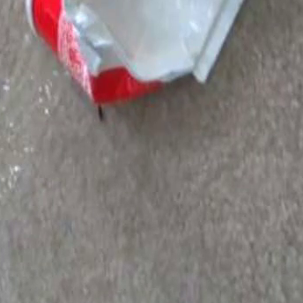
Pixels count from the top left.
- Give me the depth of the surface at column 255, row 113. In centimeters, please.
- 17.8 centimeters
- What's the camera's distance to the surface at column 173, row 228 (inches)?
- 7.9 inches
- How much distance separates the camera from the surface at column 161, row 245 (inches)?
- 8.0 inches
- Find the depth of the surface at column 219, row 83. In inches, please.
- 7.3 inches
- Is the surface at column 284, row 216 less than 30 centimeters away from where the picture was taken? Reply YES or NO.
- YES
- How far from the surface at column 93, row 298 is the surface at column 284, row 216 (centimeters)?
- 10.4 centimeters
